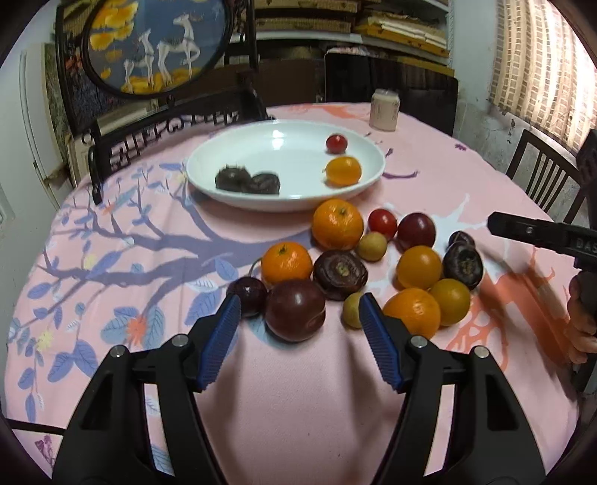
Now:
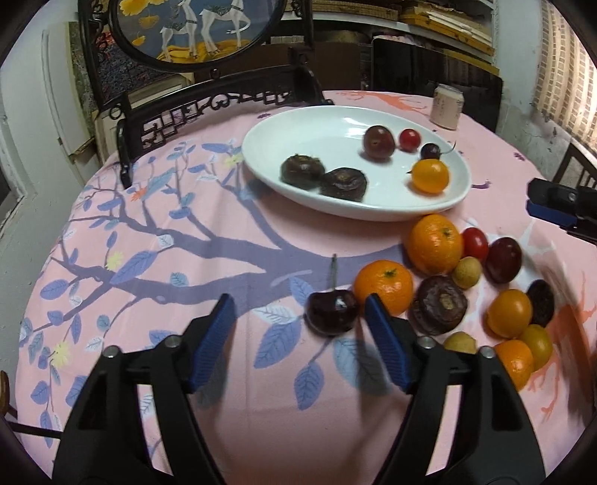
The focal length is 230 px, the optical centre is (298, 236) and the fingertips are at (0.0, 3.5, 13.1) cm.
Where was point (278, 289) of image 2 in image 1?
[207, 268]
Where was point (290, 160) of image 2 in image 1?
[222, 171]
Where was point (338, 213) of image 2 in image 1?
[257, 208]
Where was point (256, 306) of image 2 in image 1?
[189, 280]
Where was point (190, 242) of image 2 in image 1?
[146, 241]
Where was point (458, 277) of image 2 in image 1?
[361, 249]
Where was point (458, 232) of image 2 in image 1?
[358, 211]
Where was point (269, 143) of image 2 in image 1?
[209, 160]
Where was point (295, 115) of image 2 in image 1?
[233, 134]
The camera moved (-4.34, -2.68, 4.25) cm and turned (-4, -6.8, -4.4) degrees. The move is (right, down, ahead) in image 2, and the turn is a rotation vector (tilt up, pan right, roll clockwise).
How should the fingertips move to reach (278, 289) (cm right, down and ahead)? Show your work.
Match in image 1: (207, 268)
Lens distortion: small
Corrected for the turn = (207, 268) rotated by (4, 6.8, 4.4) degrees = (236, 245)
Shift in y = 245 - 289 = -44 px
Pixels from centre = 245 - 236 = 9 px
Depth = (focal length * move down - pixels from centre * move ahead) / shift = (230 * (-2.68) - 9 * 4.25) / (-44) = (-616.4 - 38.25) / (-44) = -654.65 / (-44) = 14.9 cm
Right of the camera = (x - centre x) * depth / focal length = (278 - 298) * 14.9 / 230 = -1.3 cm
Down from the camera = (y - centre y) * depth / focal length = (289 - 236) * 14.9 / 230 = 3.4 cm
From the fingertips = (right, down, depth) - fingertips = (-1.3, 3.4, 14.9) - (0.0, 3.5, 13.1) = (-1.3, -0.1, 1.8) cm
Is that point where the fingertips would close? no
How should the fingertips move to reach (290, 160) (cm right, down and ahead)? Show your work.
Match in image 1: (222, 171)
Lens distortion: too large to triangulate
Depth ≈ 19.9 cm
Right of the camera ≈ -0.7 cm
Down from the camera ≈ -6.9 cm
From the fingertips = (right, down, depth) - fingertips = (-0.7, -6.9, 19.9) - (0.0, 3.5, 13.1) = (-0.7, -10.4, 6.8) cm
Is that point where the fingertips would close? no
